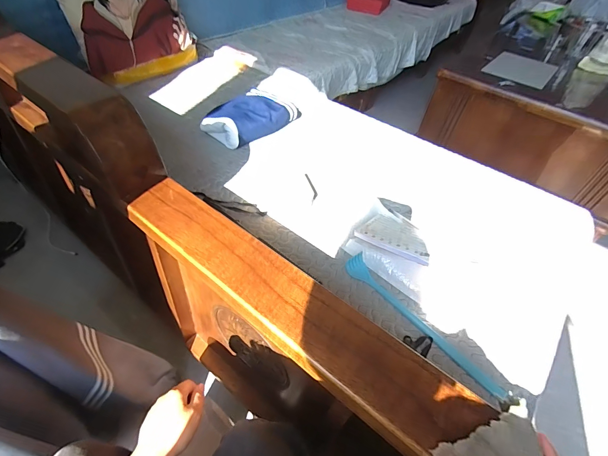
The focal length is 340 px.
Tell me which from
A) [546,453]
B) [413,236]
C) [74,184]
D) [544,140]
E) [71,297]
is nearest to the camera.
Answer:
[546,453]

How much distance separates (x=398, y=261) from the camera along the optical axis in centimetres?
69.4

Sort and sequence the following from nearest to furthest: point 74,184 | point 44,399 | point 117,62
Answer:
point 44,399 → point 74,184 → point 117,62

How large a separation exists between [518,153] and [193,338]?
1.262 m

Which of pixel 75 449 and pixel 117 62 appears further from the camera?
pixel 117 62

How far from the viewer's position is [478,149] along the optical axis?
1385mm

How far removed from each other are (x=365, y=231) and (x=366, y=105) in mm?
1393

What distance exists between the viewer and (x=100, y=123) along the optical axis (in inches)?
19.80

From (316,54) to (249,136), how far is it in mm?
697

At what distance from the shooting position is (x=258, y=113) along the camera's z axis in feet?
3.186

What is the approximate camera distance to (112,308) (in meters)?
1.104

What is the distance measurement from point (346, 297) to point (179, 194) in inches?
14.15

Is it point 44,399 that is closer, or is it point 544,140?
point 44,399

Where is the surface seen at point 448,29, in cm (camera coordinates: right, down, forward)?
(84.2, -117.5, 212.6)

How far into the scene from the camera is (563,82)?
151.0 centimetres

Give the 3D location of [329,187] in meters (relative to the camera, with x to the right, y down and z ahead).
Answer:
(0.059, -0.100, 0.858)

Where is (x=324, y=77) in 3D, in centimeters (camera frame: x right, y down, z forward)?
(7.3, -59.0, 136.0)

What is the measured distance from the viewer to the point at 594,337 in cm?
118.2

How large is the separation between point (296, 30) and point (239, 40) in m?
0.300

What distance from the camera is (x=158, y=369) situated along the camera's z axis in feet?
2.527

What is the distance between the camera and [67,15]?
90.3 cm

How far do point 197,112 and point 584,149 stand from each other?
1228 millimetres
